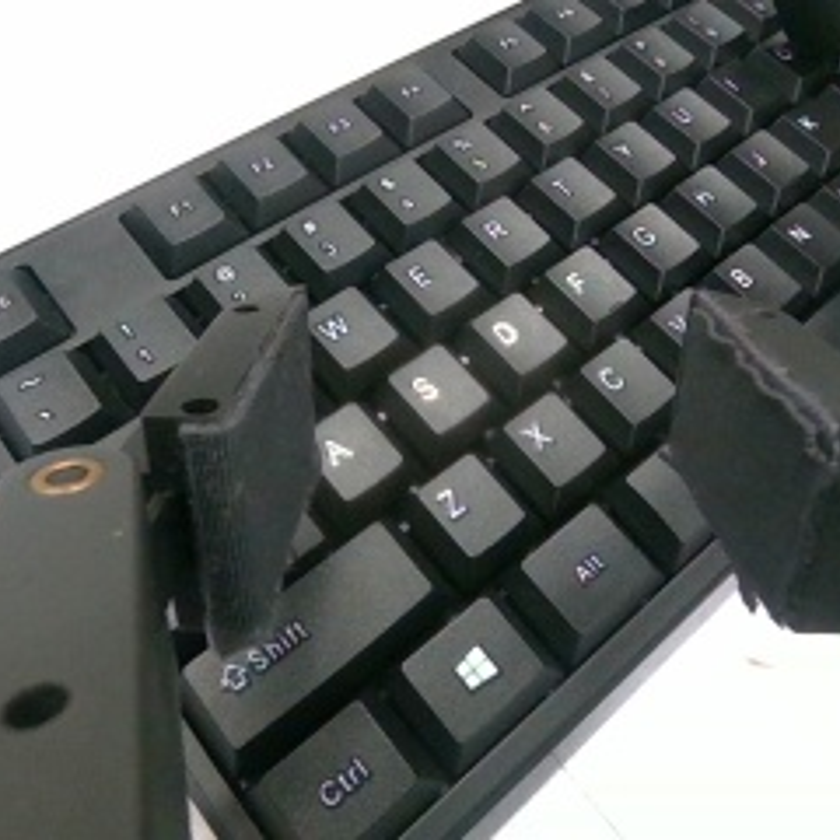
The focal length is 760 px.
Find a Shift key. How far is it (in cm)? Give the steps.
Location: (355, 610)
Edges: (202, 736), (418, 569)
Apparent size = sqrt((418 - 202)**2 + (736 - 569)**2) = 273 px
True size ~ 3.8 cm
Distance from the camera = focal length * true size / apparent size = 760 * 3.8 / 273 = 10.6 cm
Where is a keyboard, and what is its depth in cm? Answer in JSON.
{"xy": [600, 159], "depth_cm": 16.1}
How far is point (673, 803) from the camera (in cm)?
12.0
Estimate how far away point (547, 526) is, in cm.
12.6
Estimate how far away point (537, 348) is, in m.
0.136
